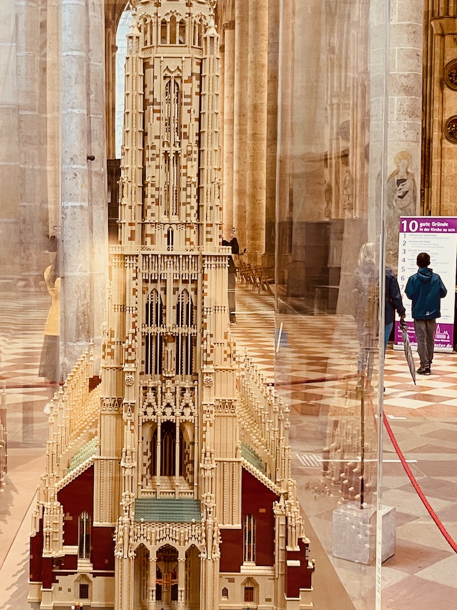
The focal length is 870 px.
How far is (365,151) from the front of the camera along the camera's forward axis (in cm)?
312

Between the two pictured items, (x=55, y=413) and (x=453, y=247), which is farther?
(x=453, y=247)

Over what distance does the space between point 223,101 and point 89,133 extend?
531 mm

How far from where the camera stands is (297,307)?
12.4ft

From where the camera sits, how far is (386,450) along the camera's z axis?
27.1ft

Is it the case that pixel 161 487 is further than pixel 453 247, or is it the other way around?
pixel 453 247

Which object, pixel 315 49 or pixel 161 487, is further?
pixel 315 49

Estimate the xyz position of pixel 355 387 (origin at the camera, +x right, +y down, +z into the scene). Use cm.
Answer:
(45, 29, 323)

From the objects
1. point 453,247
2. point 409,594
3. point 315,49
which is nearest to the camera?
point 315,49

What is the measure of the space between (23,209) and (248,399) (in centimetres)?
113

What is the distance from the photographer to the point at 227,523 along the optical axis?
280cm

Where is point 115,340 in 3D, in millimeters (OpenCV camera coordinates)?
(-366, 114, 2786)

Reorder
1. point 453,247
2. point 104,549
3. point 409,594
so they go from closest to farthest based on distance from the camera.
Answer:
point 104,549
point 409,594
point 453,247

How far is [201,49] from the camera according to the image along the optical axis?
2751mm

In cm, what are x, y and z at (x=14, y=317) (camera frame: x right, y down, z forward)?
(-80, 5, 319)

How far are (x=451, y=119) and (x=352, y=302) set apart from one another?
3634cm

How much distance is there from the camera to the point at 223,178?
9.38ft

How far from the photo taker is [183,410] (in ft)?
9.32

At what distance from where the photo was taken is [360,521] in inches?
116

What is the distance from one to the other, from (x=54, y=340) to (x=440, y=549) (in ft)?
11.6

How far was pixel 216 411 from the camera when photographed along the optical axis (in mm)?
2824

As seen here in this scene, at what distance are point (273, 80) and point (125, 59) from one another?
93cm

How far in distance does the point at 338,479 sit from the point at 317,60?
5.74ft
